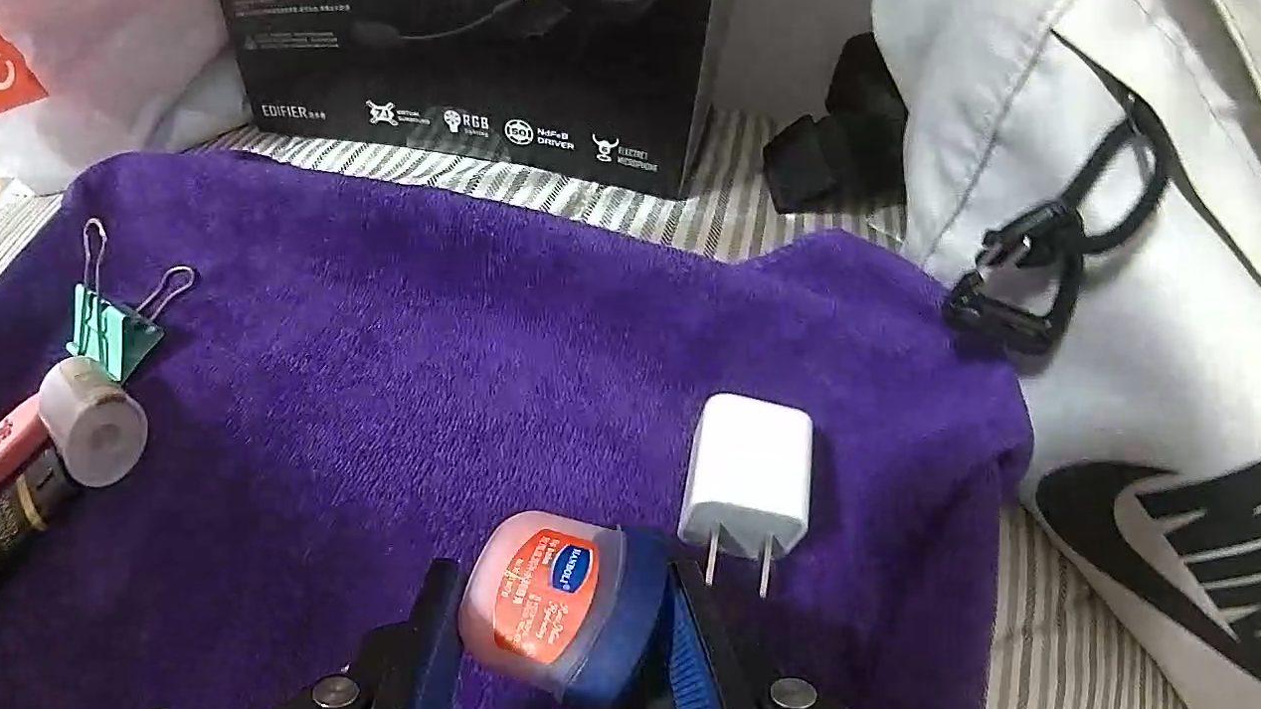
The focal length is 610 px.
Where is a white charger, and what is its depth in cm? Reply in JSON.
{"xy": [748, 474], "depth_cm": 12.8}
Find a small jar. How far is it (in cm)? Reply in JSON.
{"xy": [552, 611], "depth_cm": 10.5}
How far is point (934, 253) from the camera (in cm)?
13.6
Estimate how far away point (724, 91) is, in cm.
26.5
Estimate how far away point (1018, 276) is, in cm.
10.5
